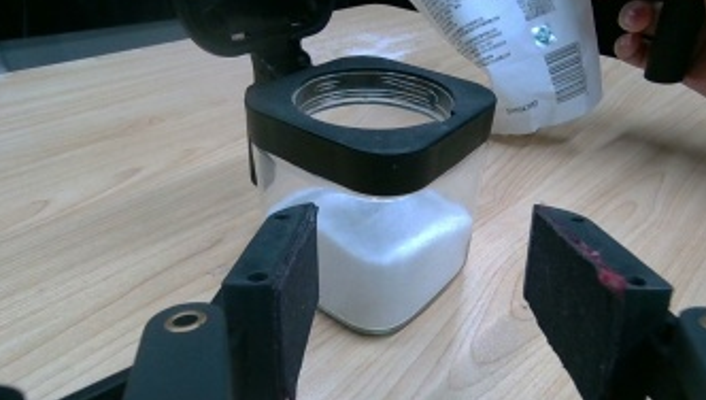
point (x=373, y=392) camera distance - 6.2 in
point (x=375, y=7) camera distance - 25.8 in
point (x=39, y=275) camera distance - 8.2 in
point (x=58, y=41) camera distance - 57.0 in
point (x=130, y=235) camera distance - 9.1 in
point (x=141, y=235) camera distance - 9.1 in
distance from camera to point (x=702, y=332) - 2.3 in
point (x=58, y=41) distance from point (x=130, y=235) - 60.0 in
